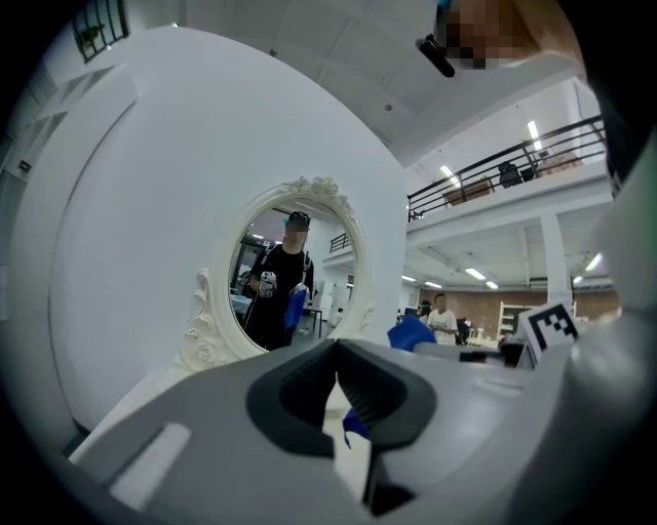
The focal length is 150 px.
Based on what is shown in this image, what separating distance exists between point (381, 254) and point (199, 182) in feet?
2.52

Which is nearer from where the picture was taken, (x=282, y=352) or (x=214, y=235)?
(x=282, y=352)

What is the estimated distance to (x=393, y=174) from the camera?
0.82 metres

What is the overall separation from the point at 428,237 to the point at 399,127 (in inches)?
125.24

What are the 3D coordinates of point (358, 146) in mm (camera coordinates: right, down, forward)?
(139, -628, 714)

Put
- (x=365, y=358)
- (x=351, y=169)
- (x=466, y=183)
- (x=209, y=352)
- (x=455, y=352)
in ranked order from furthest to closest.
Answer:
(x=466, y=183)
(x=351, y=169)
(x=209, y=352)
(x=455, y=352)
(x=365, y=358)

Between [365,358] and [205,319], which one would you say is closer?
[365,358]

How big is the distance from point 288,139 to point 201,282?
2.064 ft

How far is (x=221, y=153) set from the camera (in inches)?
16.75

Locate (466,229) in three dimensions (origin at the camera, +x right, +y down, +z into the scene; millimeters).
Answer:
(2114, -529, 1981)

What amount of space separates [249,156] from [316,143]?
303 millimetres

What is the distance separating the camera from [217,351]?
0.36 metres

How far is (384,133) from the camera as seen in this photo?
3.51 metres

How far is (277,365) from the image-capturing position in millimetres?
66

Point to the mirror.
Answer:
[287,282]

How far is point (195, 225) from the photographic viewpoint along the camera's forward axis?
1.255 feet

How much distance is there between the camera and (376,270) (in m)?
0.66

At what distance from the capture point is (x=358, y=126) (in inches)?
29.40
